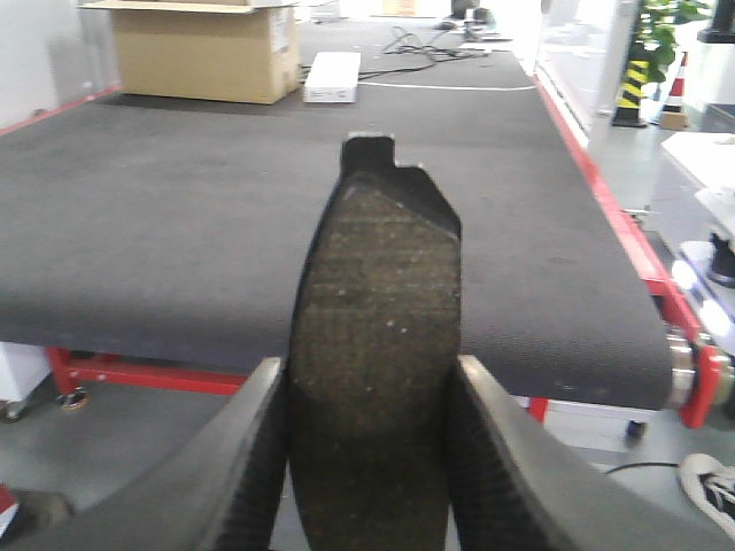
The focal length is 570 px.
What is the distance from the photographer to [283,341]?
2.115 ft

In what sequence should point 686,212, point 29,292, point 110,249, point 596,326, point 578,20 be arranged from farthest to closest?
point 686,212, point 578,20, point 110,249, point 29,292, point 596,326

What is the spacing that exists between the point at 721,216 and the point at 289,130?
46.33 inches

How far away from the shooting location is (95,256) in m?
0.77

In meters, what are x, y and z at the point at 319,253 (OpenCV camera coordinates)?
(-0.010, -0.001, 0.122)

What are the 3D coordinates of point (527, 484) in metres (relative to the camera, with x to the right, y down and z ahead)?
(0.022, 0.031, 0.077)

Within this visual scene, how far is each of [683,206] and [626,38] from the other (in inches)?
52.04

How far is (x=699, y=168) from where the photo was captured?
203.3 cm

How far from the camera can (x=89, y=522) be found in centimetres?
6.9

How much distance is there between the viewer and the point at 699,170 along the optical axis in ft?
6.59

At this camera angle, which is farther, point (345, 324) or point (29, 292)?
point (29, 292)

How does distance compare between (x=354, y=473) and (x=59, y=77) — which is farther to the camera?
(x=59, y=77)

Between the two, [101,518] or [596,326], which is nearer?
[101,518]

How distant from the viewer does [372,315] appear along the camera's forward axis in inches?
4.75

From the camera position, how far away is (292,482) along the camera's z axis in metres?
0.13

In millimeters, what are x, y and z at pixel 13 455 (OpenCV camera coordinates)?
(-956, 536, 1540)

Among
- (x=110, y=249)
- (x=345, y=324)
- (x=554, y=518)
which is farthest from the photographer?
(x=110, y=249)

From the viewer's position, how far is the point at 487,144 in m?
1.23

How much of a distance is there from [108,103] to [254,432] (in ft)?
5.30

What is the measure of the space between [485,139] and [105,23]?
1.13 m

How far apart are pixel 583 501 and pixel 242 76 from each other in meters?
1.54

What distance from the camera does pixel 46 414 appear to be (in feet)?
5.51

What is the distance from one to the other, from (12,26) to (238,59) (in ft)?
1.67
